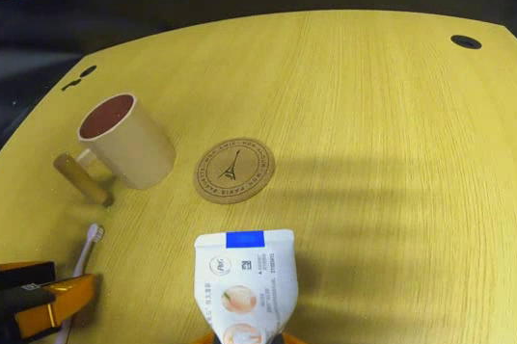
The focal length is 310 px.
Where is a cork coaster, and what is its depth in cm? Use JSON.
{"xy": [232, 173], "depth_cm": 33.6}
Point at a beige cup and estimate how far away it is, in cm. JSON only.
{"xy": [122, 137], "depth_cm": 30.2}
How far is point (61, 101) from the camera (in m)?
0.654
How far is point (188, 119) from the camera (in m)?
0.424
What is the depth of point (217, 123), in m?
0.396
